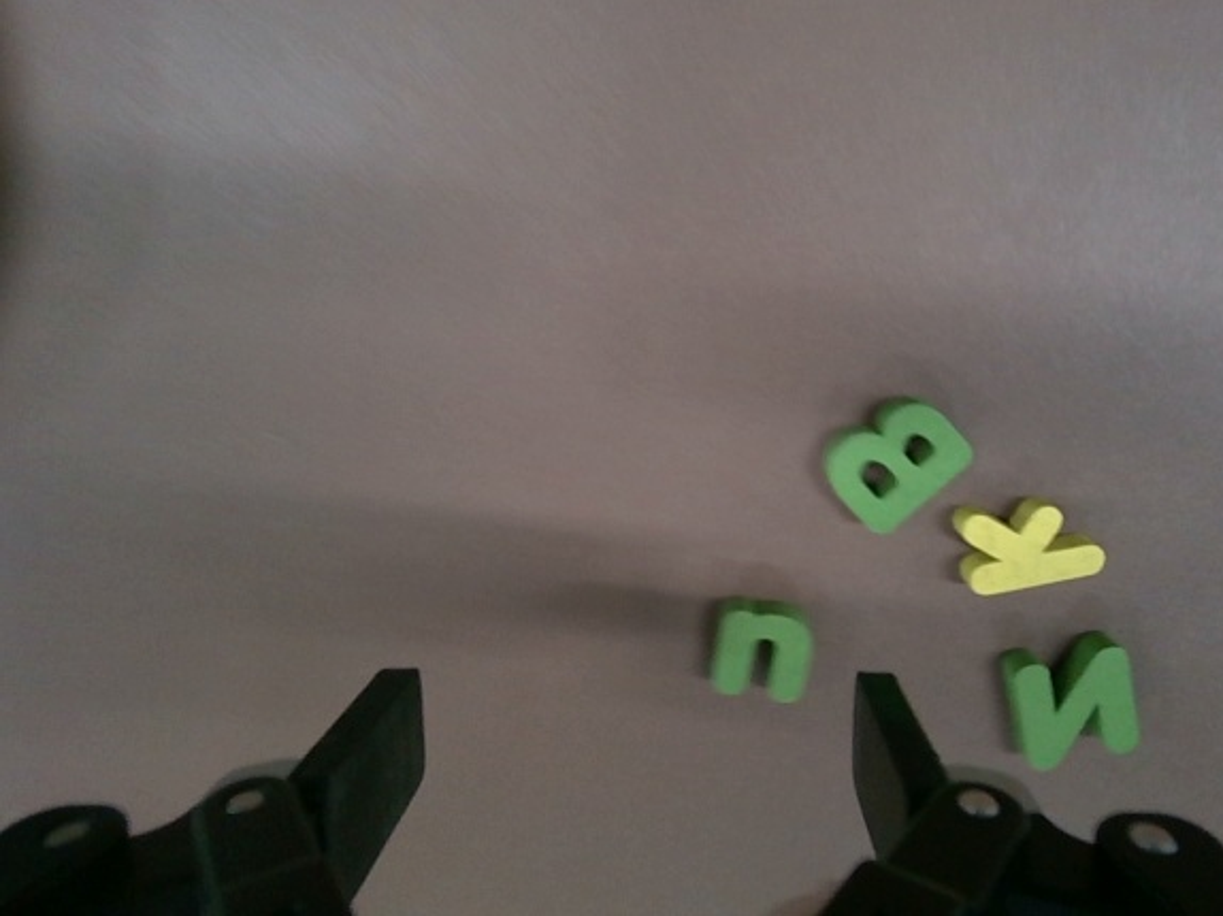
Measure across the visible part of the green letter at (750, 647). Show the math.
True size ≈ 2.4 cm
Edge pixels: (716, 643), (811, 656)
Size in pixels = √((811 − 716)² + (656 − 643)²) = 96 px
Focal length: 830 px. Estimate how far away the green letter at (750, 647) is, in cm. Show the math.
Depth = focal length × true size ÷ size in pixels = 830 × 2.4 ÷ 96 = 20.8 cm
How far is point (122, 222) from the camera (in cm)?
19.0
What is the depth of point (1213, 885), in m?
0.091
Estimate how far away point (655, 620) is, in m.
0.214
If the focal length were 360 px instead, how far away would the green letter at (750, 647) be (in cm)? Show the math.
Depth = focal length × true size ÷ size in pixels = 360 × 2.4 ÷ 96 = 9.0 cm
